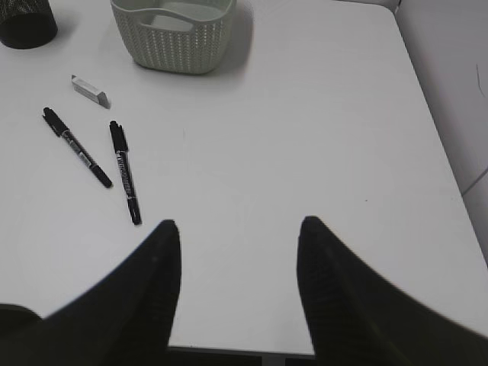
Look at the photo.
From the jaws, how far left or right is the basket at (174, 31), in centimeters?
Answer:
Left: 7.3 cm
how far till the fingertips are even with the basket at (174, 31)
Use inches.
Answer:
Approx. 14.7 in
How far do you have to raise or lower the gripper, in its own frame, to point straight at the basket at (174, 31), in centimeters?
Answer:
Up: 3.8 cm
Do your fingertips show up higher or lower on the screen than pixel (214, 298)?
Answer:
Higher
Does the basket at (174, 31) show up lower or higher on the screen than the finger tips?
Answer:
Higher
